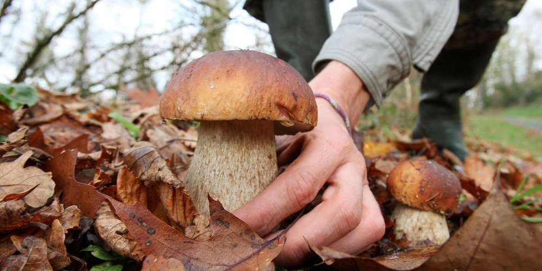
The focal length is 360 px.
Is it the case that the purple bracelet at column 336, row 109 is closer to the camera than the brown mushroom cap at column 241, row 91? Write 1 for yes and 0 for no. 0
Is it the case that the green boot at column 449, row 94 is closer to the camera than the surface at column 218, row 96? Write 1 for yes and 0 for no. 0
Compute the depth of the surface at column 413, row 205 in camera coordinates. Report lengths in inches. 15.0 inches
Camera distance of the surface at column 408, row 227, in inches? 15.4 inches
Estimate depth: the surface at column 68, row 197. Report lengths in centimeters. 28.1 centimeters
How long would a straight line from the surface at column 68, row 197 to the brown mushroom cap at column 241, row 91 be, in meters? 0.161 meters
